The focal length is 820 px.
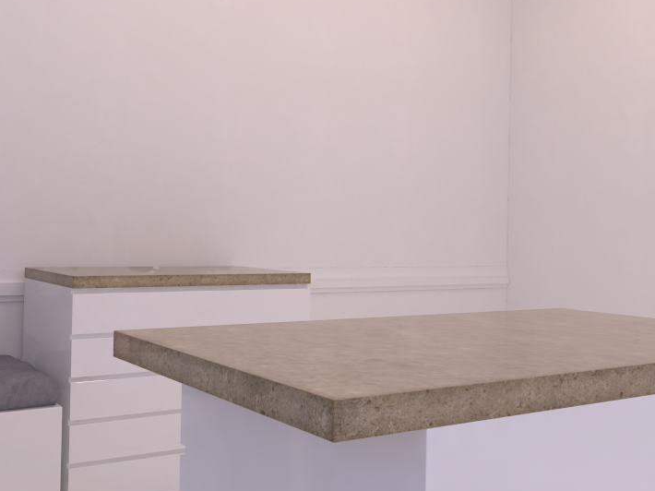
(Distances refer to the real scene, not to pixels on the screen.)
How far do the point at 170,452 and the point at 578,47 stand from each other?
3.26 m

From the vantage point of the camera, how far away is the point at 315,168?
4.36 m

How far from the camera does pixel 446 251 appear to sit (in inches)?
194

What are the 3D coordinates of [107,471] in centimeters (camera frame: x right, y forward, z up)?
(-81, 302, -83)

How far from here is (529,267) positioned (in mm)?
5078

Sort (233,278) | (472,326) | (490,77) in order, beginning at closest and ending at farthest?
(472,326) < (233,278) < (490,77)

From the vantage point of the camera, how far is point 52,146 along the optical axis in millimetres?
3548

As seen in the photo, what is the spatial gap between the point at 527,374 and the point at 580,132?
13.0 feet

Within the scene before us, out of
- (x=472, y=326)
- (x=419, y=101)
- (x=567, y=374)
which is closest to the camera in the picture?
(x=567, y=374)

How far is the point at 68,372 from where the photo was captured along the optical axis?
2.95 meters

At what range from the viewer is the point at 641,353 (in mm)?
1290

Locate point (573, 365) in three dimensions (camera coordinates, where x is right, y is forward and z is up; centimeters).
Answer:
(34, 116, -17)

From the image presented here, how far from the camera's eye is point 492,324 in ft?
5.44

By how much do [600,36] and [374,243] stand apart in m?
1.73

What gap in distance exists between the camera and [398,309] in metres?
4.71

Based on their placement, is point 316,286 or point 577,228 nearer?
point 316,286

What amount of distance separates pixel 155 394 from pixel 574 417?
2.27 m

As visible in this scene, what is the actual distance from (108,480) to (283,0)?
99.4 inches

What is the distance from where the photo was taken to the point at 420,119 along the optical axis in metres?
4.78

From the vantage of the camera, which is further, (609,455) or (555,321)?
(555,321)

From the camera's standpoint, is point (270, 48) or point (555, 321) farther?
point (270, 48)

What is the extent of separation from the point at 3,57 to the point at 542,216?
3.17 meters

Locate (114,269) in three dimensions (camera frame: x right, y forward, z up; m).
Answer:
(-0.91, 3.48, -0.10)
